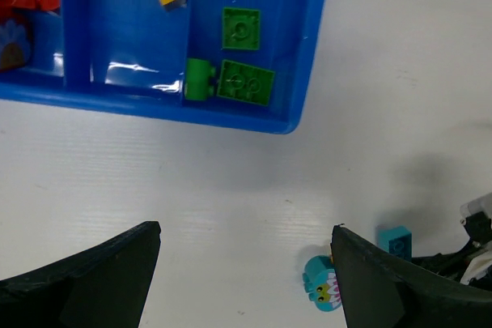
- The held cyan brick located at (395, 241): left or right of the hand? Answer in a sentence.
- The side of the gripper that the held cyan brick located at (395, 241) is on is the right.
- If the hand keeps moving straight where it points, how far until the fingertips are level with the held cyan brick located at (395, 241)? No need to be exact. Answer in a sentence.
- The gripper's remaining advance to be level with the held cyan brick located at (395, 241) is 0.11 m.
